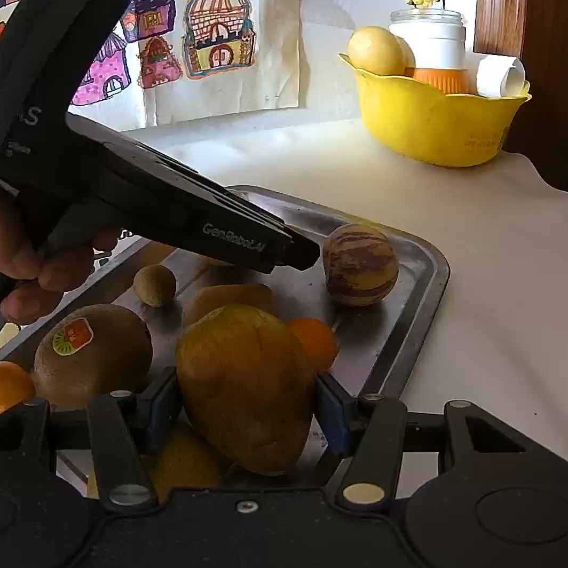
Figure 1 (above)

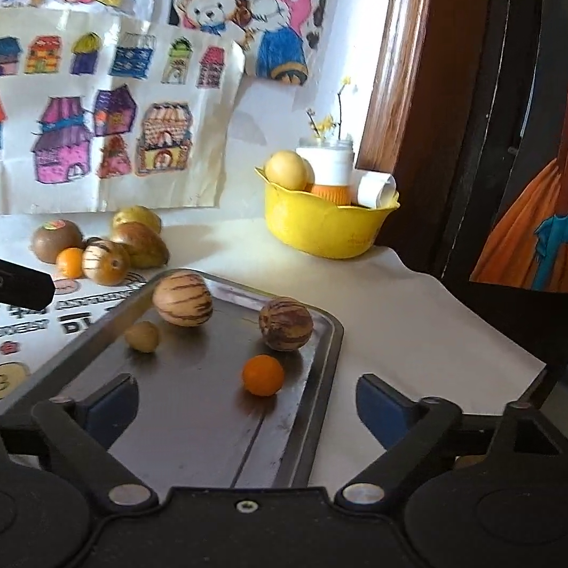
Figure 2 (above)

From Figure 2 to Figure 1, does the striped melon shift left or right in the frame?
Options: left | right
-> right
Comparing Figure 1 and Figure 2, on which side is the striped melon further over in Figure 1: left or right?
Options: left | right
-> right
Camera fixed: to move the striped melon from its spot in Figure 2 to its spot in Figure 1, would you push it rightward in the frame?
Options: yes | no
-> yes
